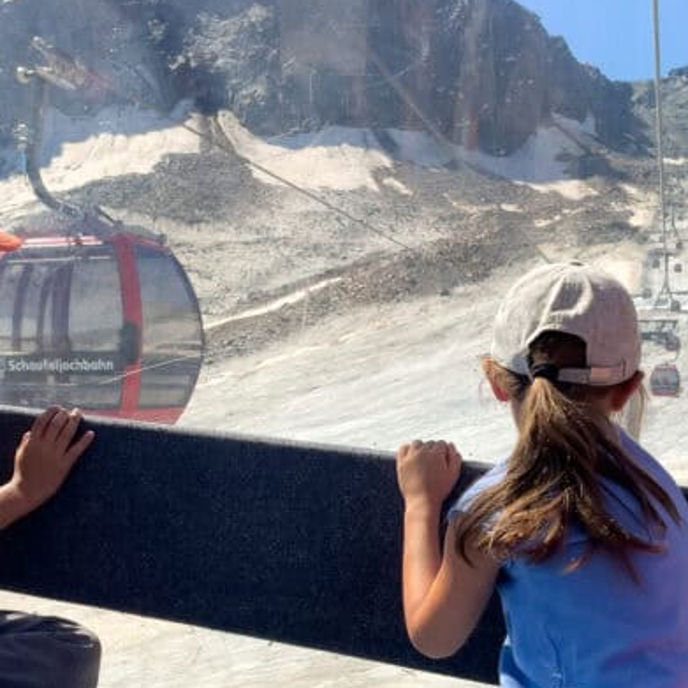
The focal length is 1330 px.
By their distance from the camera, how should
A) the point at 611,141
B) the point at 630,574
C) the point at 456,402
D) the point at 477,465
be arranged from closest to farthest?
the point at 630,574
the point at 477,465
the point at 611,141
the point at 456,402

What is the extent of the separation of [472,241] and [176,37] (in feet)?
12.2

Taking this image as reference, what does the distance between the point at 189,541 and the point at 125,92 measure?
37.9 ft

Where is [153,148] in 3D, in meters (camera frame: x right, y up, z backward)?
(-1.94, 2.00, -13.60)

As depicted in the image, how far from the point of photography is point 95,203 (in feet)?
49.1

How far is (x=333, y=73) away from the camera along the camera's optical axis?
10.4 m

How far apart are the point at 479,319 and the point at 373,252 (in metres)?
1.56

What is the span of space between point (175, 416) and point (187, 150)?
2603mm

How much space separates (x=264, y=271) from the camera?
552 inches

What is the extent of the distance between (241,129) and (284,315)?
296 cm

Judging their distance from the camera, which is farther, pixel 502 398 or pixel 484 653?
pixel 484 653

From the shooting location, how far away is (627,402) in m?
1.45

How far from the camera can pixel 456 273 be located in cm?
1148

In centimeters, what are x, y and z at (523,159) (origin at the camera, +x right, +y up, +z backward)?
(115, 118, -865)

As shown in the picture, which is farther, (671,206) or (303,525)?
(671,206)

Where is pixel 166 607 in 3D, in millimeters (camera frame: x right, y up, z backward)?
(-257, -382, -1898)

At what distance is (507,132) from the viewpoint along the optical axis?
8.47 m

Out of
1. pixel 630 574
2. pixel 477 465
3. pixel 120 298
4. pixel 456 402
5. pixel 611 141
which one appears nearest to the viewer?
pixel 630 574

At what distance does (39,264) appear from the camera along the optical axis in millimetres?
12990

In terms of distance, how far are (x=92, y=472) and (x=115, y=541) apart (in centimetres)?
11

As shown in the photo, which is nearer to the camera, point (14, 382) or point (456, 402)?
point (456, 402)

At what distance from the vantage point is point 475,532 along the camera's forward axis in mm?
1308

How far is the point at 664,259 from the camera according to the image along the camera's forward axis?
23.9 ft
